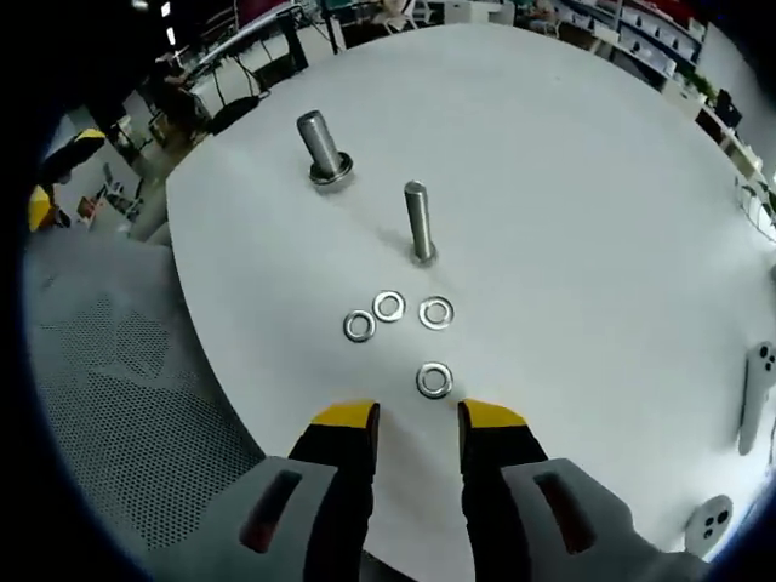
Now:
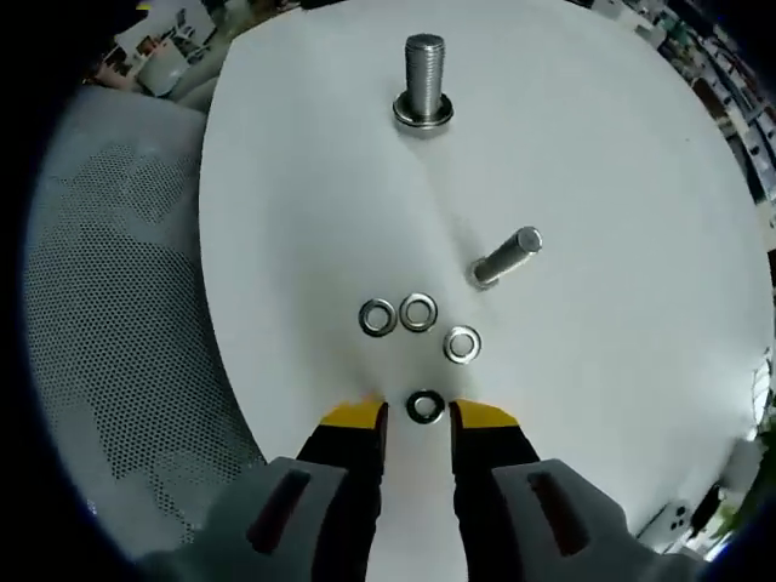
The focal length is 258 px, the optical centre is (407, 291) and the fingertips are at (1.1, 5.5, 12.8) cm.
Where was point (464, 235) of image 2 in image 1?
[397, 236]
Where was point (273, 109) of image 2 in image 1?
[221, 217]
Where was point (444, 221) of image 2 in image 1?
[377, 235]
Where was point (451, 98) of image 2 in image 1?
[347, 152]
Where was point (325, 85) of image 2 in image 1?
[253, 183]
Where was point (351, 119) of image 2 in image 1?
[282, 199]
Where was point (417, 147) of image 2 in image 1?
[336, 197]
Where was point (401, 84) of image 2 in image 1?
[308, 158]
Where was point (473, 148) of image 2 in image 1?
[378, 179]
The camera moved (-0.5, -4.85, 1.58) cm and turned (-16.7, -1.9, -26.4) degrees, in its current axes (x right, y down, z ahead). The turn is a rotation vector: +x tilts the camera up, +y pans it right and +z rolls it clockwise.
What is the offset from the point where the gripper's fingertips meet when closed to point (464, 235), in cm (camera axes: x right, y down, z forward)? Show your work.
Same point in image 1: (397, 236)
Lens distortion: small
With the camera's turn undone = (397, 236) rotated by (16.7, 1.9, 26.4) degrees = (452, 156)
Parallax in y = 156 - 235 = -79 px
Pixels from centre = 156 - 291 = -135 px
Depth = (focal length * move down - pixels from centre * move ahead) / parallax = (258 * (-4.85) - (-135) * 1.58) / (-79) = (-1251.3 - (-213.3)) / (-79) = -1038 / (-79) = 13.1 cm
Right of the camera = (x - centre x) * depth / focal length = (464 - 407) * 13.1 / 258 = 2.9 cm
Down from the camera = (y - centre y) * depth / focal length = (235 - 291) * 13.1 / 258 = -2.8 cm
From the fingertips = (right, down, depth) - fingertips = (2.9, -2.8, 13.1) - (1.1, 5.5, 12.8) = (1.8, -8.3, 0.3) cm
Is that point where the fingertips would close? no
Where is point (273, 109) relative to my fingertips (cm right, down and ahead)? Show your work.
Same point in image 1: (221, 217)
Lens distortion: too large to triangulate
Depth by eye ≈ 15.0 cm
Right of the camera ≈ -11.1 cm
Down from the camera ≈ -14.9 cm
From the fingertips = (right, down, depth) - fingertips = (-11.1, -14.9, 15.0) - (1.1, 5.5, 12.8) = (-12.2, -20.4, 2.2) cm
Is that point where the fingertips would close? no
